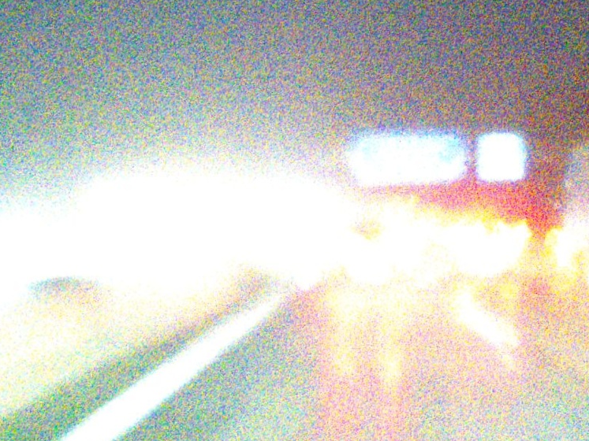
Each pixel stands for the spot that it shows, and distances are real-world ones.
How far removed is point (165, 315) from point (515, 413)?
918 cm

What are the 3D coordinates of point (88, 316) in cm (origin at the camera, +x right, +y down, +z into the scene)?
(-225, 101, 1425)

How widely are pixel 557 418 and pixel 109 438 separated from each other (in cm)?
368

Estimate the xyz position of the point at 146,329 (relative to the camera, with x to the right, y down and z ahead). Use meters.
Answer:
(-1.96, 1.39, 17.24)

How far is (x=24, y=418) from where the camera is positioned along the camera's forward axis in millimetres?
10491

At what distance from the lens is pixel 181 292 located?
70.1 ft

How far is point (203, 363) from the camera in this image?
14.6 m

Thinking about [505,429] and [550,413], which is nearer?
[505,429]

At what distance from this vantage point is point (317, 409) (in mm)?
10910

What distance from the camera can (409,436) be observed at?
9321 millimetres

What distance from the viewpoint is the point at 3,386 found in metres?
10.7

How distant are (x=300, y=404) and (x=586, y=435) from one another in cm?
272

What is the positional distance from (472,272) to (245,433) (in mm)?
30097

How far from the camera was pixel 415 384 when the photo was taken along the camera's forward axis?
41.6 ft

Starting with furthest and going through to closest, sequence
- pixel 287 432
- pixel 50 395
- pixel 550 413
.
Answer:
1. pixel 50 395
2. pixel 550 413
3. pixel 287 432

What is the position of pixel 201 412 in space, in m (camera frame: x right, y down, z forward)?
(-0.77, 1.53, 10.75)

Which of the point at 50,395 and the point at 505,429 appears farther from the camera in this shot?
the point at 50,395

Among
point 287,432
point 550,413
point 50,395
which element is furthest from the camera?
point 50,395

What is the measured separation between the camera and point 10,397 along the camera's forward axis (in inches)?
422

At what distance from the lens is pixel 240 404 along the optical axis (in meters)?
11.5

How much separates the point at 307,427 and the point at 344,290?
65.5 ft

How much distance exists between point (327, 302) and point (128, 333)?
14.0 meters
